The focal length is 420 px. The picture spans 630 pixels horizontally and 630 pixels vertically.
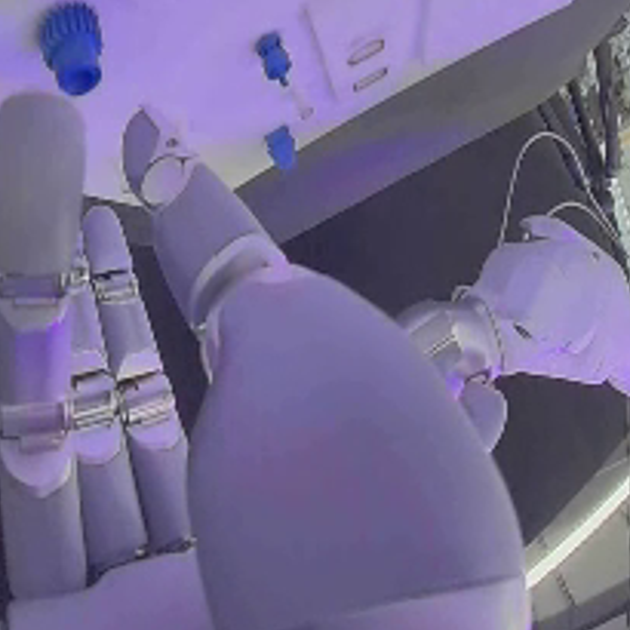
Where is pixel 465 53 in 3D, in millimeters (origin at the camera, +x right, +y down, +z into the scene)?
(132, -170, 315)

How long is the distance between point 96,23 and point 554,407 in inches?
52.76

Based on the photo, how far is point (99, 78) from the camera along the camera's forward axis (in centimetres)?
12.3

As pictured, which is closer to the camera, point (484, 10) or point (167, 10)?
point (167, 10)

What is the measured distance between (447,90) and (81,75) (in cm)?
36.2

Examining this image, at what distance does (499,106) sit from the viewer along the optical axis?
538mm

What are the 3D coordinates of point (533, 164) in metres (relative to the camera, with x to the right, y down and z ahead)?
(0.451, -0.235, 0.777)

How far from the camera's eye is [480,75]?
387mm

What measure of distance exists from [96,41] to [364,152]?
1.269 feet

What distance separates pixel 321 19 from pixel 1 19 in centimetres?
14.6

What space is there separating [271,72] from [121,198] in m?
0.14

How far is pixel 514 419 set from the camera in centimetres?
115.1

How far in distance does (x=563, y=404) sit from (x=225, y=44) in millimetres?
1294

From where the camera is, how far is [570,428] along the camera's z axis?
1.17m

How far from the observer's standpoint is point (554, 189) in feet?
2.57

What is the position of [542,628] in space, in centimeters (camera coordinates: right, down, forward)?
(187.0, 191.6, 272.5)

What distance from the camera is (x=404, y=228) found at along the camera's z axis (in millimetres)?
821

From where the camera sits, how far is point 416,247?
825 millimetres

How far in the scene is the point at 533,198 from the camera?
790 millimetres
